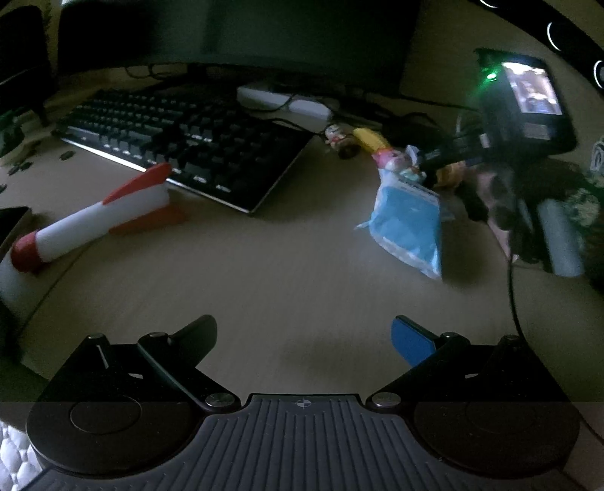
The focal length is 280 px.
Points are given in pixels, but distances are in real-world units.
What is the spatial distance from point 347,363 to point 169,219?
18.4cm

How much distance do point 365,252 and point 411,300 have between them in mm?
58

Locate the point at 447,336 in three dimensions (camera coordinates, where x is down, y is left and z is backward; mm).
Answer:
(33, -56, -96)

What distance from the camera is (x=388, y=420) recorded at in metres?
0.052

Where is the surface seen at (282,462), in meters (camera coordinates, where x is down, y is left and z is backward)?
(0.039, 0.004, -0.041)

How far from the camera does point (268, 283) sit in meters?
0.202

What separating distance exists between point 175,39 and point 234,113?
0.703ft

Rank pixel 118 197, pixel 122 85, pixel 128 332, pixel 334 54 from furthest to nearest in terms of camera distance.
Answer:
pixel 122 85 > pixel 334 54 > pixel 118 197 > pixel 128 332

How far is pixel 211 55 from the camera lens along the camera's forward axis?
0.332m

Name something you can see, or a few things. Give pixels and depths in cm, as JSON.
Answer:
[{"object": "blue packet", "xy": [410, 227], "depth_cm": 21.3}]

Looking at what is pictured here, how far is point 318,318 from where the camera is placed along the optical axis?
0.617 feet

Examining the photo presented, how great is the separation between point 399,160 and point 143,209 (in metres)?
0.273

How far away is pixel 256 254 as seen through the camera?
218 mm

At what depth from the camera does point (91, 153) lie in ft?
0.937

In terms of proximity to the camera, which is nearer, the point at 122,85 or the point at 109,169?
the point at 109,169

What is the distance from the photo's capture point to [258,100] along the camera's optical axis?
0.436 metres

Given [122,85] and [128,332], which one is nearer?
[128,332]

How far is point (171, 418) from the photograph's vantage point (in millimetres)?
51
